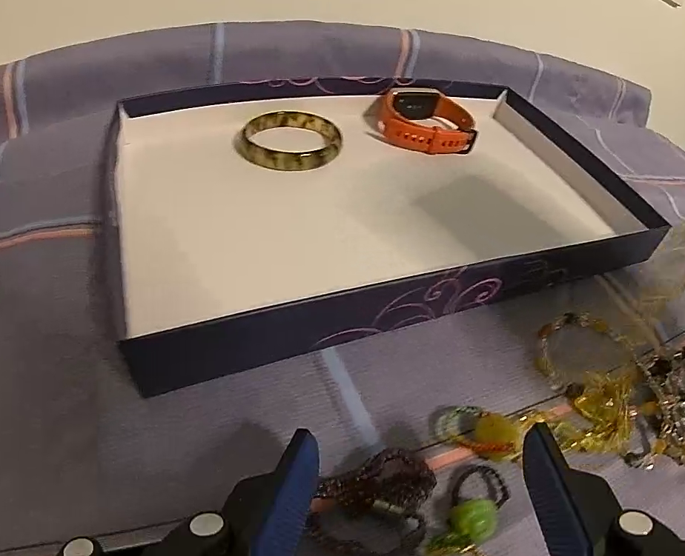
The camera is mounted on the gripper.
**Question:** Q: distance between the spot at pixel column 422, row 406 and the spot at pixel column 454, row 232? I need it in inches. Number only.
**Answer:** 4.2

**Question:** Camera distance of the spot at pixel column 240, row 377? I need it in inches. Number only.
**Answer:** 6.2

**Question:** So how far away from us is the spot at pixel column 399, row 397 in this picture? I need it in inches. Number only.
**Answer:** 6.3

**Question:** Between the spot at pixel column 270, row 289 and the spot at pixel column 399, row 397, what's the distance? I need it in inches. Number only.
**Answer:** 2.7

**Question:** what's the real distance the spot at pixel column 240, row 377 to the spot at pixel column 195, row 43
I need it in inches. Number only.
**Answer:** 11.0

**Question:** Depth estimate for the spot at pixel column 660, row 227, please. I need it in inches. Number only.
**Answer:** 8.7

